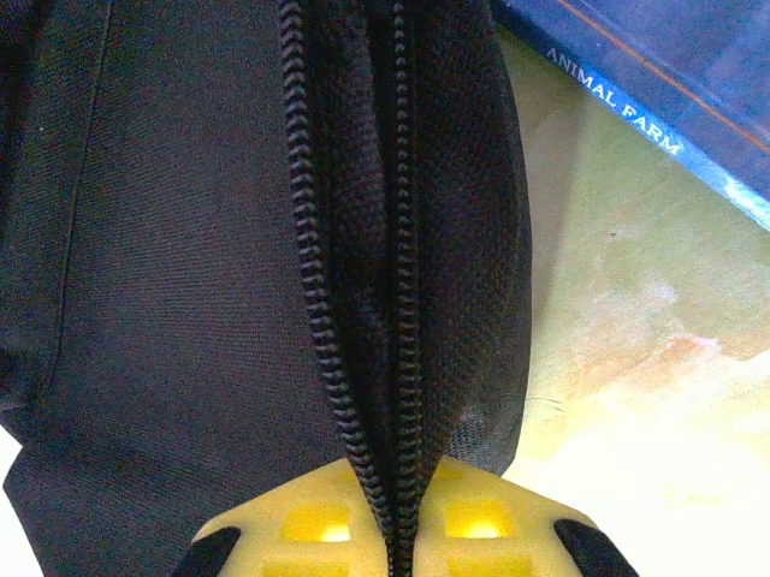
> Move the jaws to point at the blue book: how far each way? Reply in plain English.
2.2 inches to the right and 2.9 inches up, roughly.
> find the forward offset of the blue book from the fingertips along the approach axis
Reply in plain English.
1.4 inches from the fingertips.
